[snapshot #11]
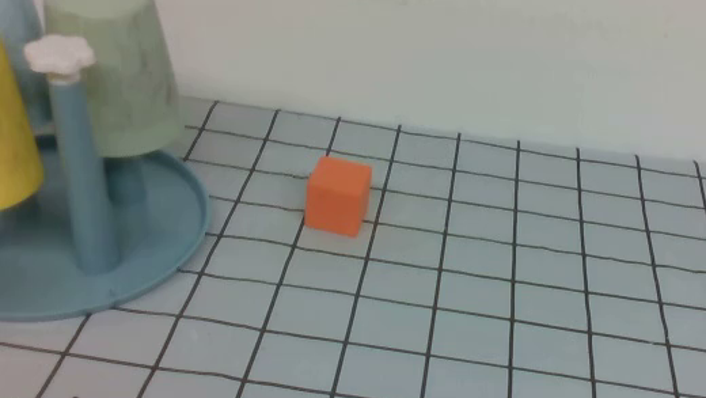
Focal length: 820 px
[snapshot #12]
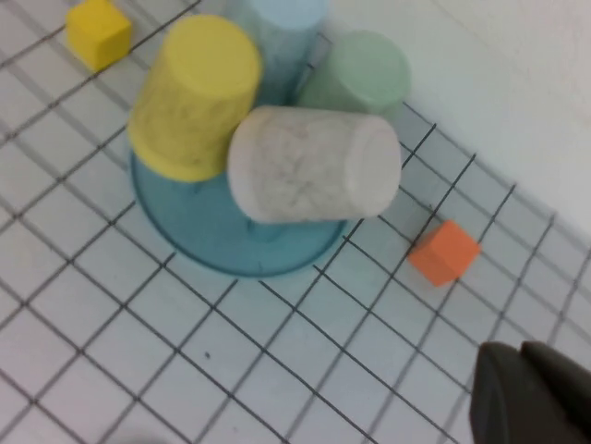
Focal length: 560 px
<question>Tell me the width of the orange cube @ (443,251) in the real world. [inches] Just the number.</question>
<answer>2.1</answer>
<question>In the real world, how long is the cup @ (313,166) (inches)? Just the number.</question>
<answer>4.2</answer>
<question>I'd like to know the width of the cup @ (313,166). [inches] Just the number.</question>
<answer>2.7</answer>
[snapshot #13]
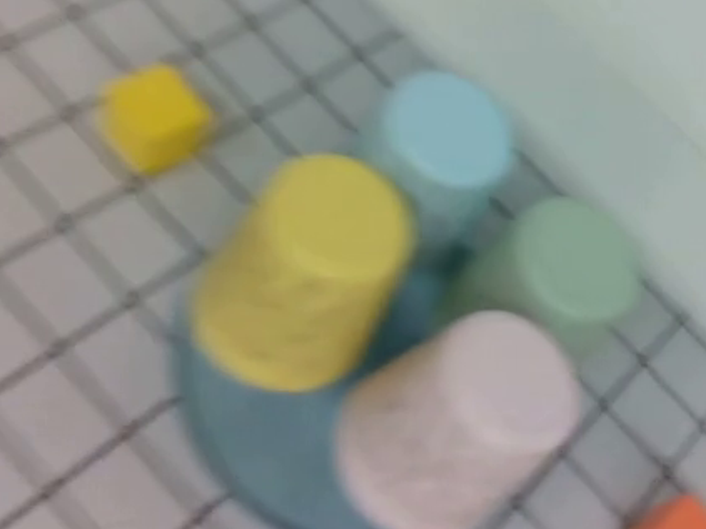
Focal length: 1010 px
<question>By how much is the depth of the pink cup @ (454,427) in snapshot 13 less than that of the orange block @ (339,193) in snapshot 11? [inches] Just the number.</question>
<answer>6.6</answer>
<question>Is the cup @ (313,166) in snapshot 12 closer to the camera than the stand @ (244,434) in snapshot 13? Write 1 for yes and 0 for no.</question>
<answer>1</answer>
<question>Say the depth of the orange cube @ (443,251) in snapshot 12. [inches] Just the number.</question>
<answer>18.3</answer>
